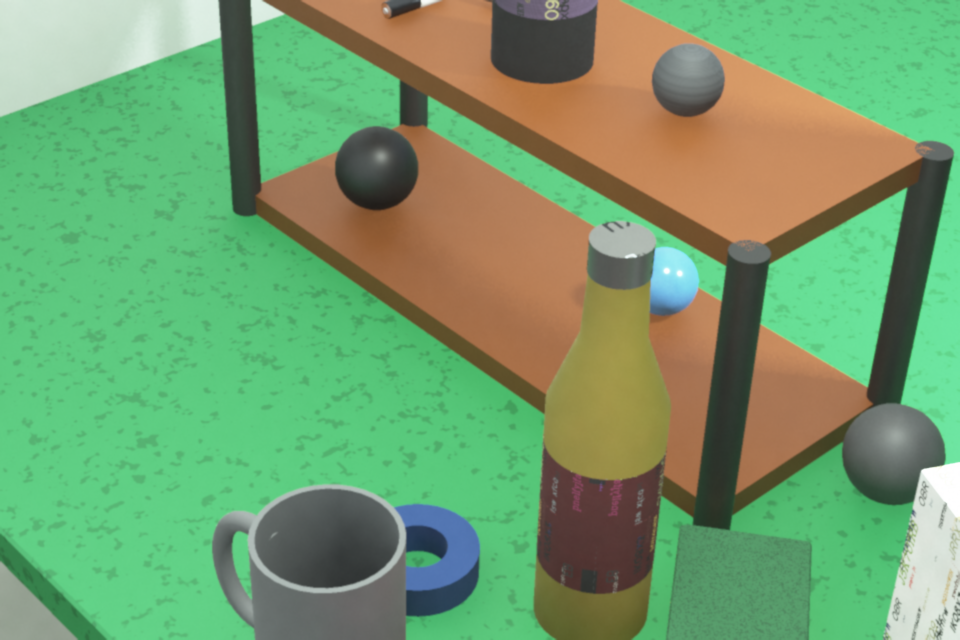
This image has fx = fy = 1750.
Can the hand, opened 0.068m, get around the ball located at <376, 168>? Yes.
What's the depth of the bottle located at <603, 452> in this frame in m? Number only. 0.817
